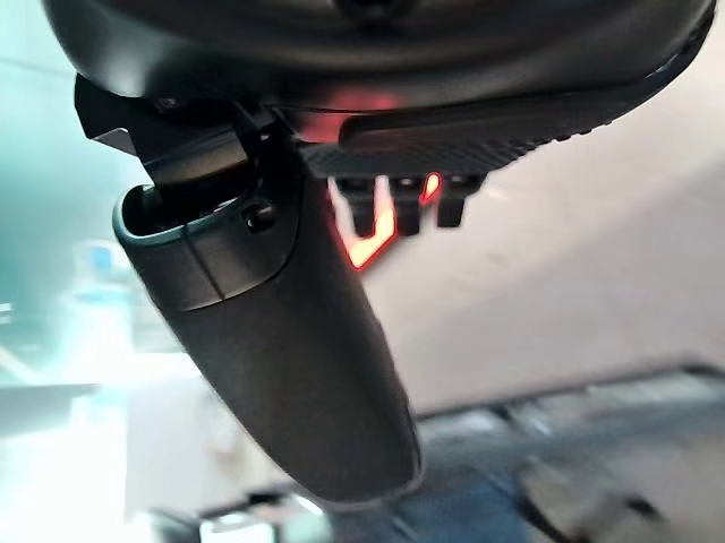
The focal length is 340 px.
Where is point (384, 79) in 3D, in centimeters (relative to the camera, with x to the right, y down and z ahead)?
(0.3, -2.8, 4.8)

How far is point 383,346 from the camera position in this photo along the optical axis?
7.6 centimetres

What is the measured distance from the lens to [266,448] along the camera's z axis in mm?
71

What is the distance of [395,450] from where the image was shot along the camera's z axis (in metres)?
0.076

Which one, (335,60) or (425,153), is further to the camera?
(425,153)

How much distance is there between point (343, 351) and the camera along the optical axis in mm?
68

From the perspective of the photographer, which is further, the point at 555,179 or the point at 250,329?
the point at 555,179

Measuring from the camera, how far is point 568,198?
60.0 centimetres

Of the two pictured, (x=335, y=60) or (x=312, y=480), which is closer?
(x=335, y=60)

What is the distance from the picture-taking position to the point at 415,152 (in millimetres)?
67

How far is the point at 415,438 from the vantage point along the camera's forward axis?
8.1 centimetres

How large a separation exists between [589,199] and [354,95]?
2.155 ft

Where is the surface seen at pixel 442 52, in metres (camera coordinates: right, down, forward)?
(0.011, -0.030, 0.044)

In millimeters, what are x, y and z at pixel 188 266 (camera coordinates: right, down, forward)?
(-28, -3, 56)

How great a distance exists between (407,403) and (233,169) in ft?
0.203

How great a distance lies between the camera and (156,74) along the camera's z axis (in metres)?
0.046

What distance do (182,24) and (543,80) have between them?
0.048m

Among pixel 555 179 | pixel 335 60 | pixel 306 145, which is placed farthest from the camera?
pixel 555 179

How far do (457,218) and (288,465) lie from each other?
0.106m

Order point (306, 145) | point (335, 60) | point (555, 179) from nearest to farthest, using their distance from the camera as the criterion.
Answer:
point (335, 60) < point (306, 145) < point (555, 179)

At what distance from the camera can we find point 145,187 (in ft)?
0.198
